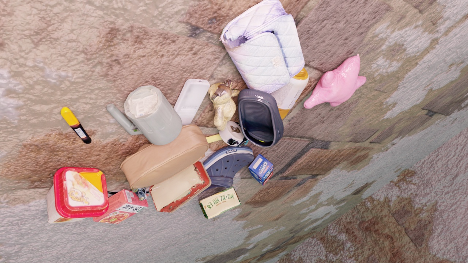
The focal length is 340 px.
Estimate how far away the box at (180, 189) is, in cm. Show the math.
Edge pixels: (154, 203), (208, 174)
Real span across the view: about 17.4 cm
Span in the image = sqrt((208 - 154)^2 + (203 - 174)^2) = 61 px
Depth = focal length * real span / span in the image = 340 * 17.4 / 61 = 97.0 cm
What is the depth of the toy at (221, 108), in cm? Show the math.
Edge pixels: (214, 83), (223, 130)
Real span across the view: about 11.0 cm
Span in the image = sqrt((223 - 214)^2 + (130 - 83)^2) = 48 px
Depth = focal length * real span / span in the image = 340 * 11.0 / 48 = 77.9 cm
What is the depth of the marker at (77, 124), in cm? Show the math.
Edge pixels: (62, 108), (90, 143)
Real span across the view: about 8.8 cm
Span in the image = sqrt((90 - 62)^2 + (143 - 108)^2) = 45 px
Depth = focal length * real span / span in the image = 340 * 8.8 / 45 = 66.5 cm
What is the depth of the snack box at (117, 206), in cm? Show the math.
Edge pixels: (94, 221), (138, 196)
Real span across the view: about 14.4 cm
Span in the image = sqrt((138 - 94)^2 + (221 - 196)^2) = 51 px
Depth = focal length * real span / span in the image = 340 * 14.4 / 51 = 96.0 cm
